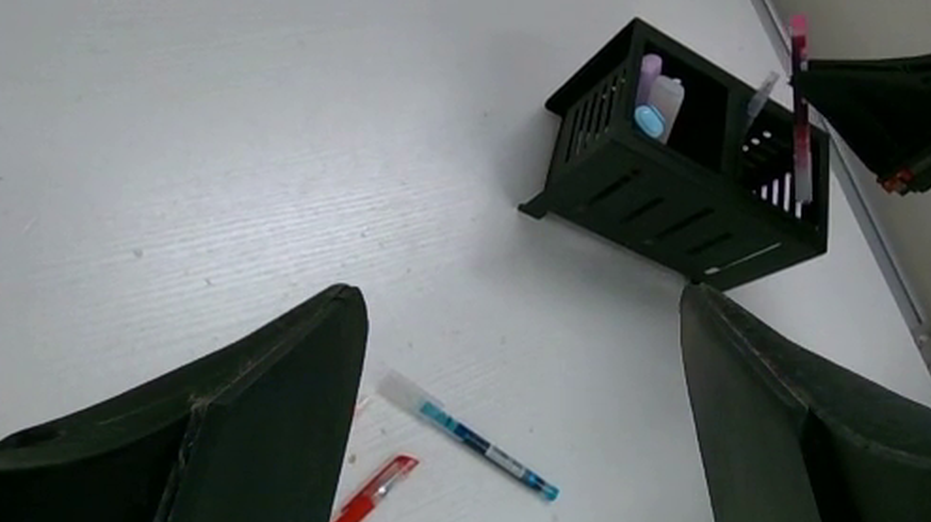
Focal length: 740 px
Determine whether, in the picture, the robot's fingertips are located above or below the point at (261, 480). Above.
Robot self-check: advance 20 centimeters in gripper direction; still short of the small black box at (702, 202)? Yes.
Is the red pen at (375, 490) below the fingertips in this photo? Yes.
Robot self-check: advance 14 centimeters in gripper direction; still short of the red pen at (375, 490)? No.
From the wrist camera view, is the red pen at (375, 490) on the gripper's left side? Yes.
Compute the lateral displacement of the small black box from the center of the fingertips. Right 10.8 centimeters.
